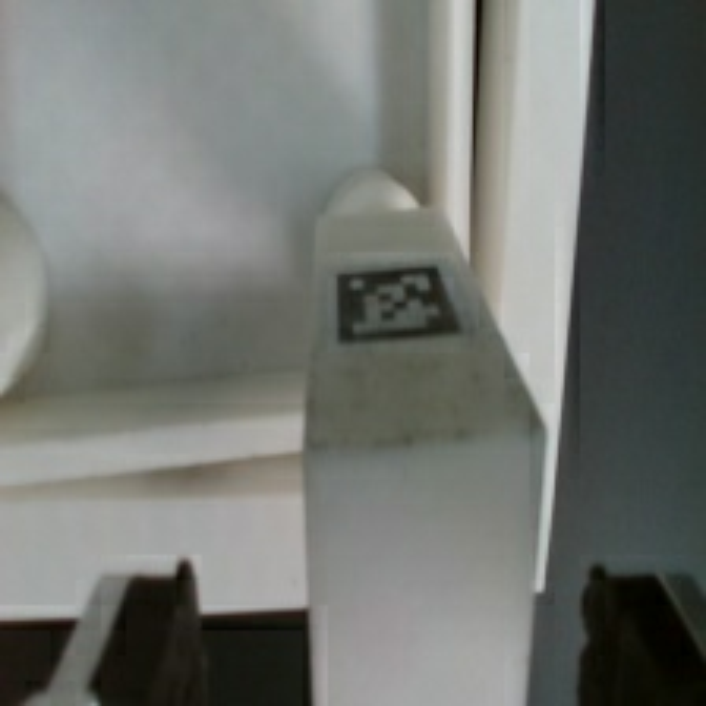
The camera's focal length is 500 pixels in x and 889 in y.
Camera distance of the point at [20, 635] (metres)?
0.164 m

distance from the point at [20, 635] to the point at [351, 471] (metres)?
0.157 m

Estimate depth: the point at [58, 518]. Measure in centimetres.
13.4 cm

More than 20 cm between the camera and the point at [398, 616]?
no

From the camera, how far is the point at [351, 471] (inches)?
2.4 in

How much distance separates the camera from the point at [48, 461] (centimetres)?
13.2 cm

